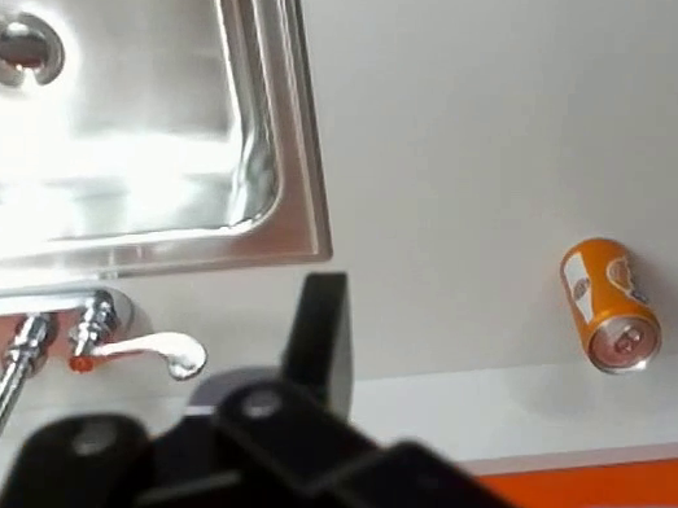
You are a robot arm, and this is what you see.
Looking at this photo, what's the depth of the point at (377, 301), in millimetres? 780 millimetres
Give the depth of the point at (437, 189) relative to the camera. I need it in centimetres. 72.2 centimetres
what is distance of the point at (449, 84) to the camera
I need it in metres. 0.675 metres
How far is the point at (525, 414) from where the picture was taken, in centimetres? 76.3 centimetres
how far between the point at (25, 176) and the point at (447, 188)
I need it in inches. 14.1 inches
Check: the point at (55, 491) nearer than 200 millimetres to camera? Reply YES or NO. YES
